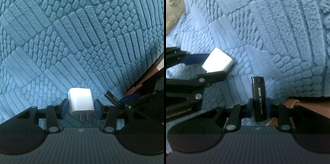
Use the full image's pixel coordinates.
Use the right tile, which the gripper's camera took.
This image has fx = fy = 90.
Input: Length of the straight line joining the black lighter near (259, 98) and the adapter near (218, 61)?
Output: 7.7 cm
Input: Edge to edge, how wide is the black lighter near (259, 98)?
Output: 1.7 cm
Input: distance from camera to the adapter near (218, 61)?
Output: 12.3 cm
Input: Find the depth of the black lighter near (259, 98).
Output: 11.6 cm
